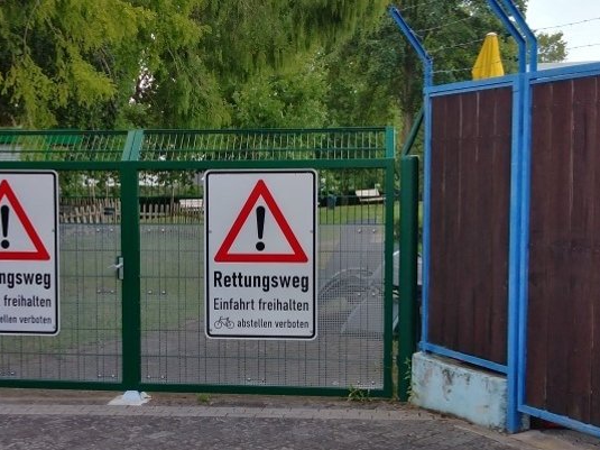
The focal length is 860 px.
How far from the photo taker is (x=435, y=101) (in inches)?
244

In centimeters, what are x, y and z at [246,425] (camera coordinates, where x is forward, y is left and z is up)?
(590, 37, -138)

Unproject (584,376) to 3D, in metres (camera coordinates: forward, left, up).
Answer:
(5.16, -1.66, -0.88)

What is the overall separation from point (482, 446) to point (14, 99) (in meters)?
10.1

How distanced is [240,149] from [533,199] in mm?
2197

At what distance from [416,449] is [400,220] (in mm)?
1648

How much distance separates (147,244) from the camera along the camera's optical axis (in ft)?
20.8

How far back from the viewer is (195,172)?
20.7ft

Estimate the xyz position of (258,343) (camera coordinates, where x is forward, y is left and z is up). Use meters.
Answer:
(6.43, 0.31, -0.89)

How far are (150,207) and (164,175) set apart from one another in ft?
0.84

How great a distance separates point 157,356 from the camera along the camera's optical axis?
6.45 m

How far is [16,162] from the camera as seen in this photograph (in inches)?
251

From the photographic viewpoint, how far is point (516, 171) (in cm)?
546

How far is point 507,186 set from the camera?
5586mm

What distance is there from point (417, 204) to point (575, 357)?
63.0 inches

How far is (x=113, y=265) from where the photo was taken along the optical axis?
6.36 m

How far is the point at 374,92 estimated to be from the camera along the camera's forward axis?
42415mm

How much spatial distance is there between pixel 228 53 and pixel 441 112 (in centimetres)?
1322
